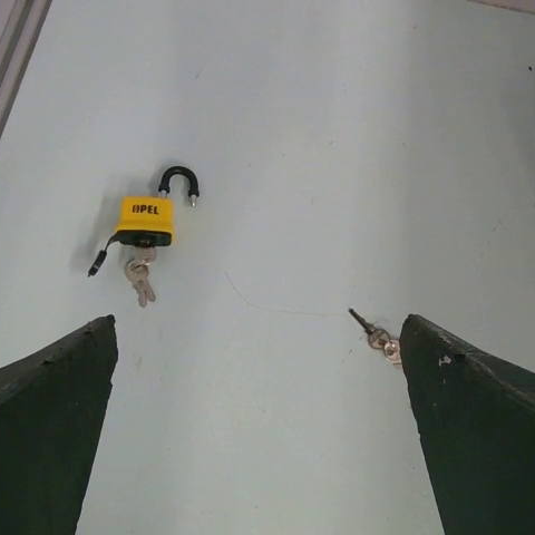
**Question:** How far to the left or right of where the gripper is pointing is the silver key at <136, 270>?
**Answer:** left 10.8 centimetres

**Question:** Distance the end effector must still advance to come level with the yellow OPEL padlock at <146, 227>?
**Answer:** 20.3 centimetres

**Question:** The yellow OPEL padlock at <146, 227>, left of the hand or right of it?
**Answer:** left

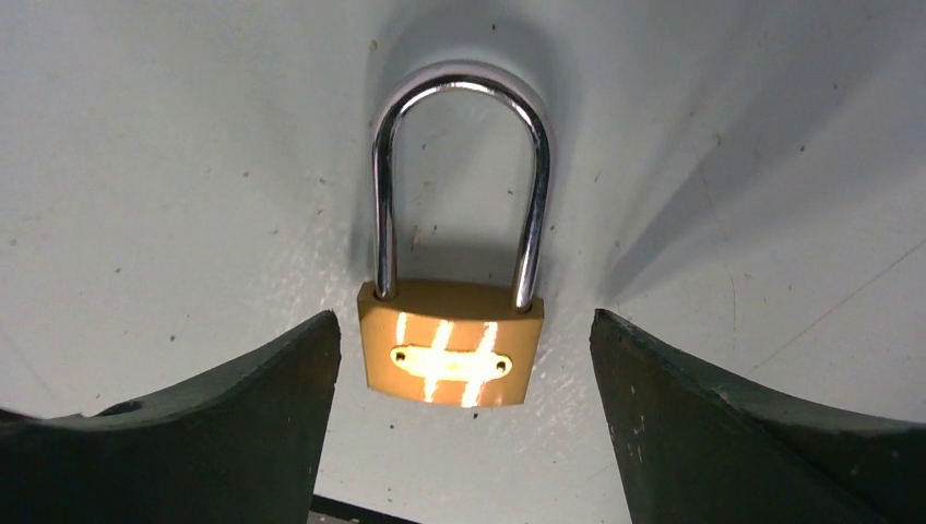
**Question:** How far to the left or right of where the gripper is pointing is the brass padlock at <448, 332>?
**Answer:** left 0.5 centimetres

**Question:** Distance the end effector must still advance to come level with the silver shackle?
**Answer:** 2.0 centimetres

